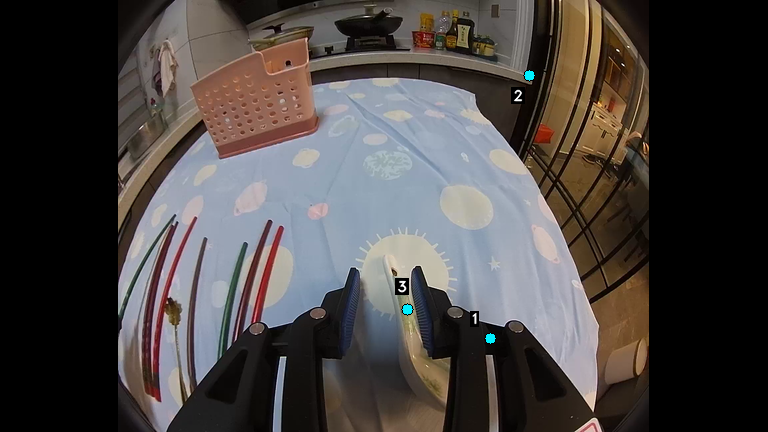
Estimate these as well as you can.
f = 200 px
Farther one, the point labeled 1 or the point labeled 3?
point labeled 3
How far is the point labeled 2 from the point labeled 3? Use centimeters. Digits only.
107.9
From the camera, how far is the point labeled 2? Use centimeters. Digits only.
57.5
